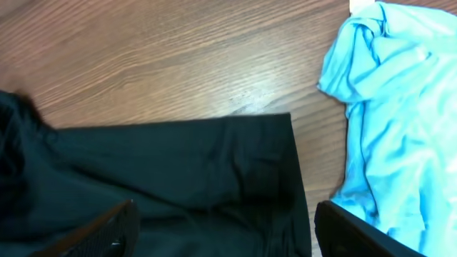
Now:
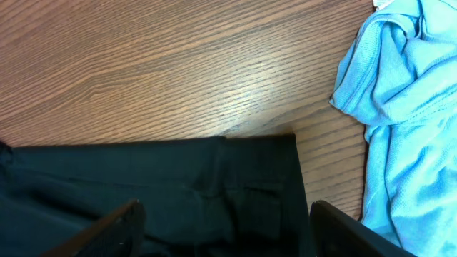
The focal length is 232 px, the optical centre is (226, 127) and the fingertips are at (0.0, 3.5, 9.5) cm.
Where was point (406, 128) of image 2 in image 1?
[375, 104]
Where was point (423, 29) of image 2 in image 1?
[385, 29]
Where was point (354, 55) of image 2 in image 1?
[335, 49]
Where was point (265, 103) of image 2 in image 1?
[267, 88]
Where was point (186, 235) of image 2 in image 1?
[201, 199]
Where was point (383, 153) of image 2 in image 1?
[358, 126]
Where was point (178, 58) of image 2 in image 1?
[196, 54]
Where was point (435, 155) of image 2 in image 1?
[398, 126]
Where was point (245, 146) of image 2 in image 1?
[249, 124]
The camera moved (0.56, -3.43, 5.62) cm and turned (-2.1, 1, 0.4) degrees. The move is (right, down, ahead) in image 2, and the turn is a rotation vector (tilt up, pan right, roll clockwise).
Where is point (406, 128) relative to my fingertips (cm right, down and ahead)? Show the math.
Match in image 1: (375, 104)
Lens distortion: small
Corrected for the turn = (375, 104) rotated by (2.1, -1, -0.4) degrees = (370, 95)
Shift in x = 370 - 406 = -36 px
Pixels from centre = 370 - 226 = 144 px
Depth = (focal length × move right - pixels from centre × move ahead) / shift = (232 × 0.56 - 144 × 5.62) / (-36) = (129.92 - 809.28) / (-36) = -679.36 / (-36) = 18.9 cm
Right of the camera ≈ 14.9 cm
Down from the camera ≈ 0.1 cm
From the fingertips = (right, down, depth) - fingertips = (14.9, 0.1, 18.9) - (0.0, 3.5, 9.5) = (14.9, -3.4, 9.4) cm
Would closing now pinch that exact spot? no
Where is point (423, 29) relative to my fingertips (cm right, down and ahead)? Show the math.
Match in image 1: (385, 29)
Lens distortion: small
Corrected for the turn = (385, 29) rotated by (2.1, -1, -0.4) degrees = (381, 19)
Shift in x = 381 - 423 = -42 px
Pixels from centre = 381 - 226 = 155 px
Depth = (focal length × move right - pixels from centre × move ahead) / shift = (232 × 0.56 - 155 × 5.62) / (-42) = (129.92 - 871.1) / (-42) = -741.18 / (-42) = 17.6 cm
Right of the camera ≈ 15.1 cm
Down from the camera ≈ -7.5 cm
From the fingertips = (right, down, depth) - fingertips = (15.1, -7.5, 17.6) - (0.0, 3.5, 9.5) = (15.1, -11.0, 8.1) cm
Would closing now pinch that exact spot? no
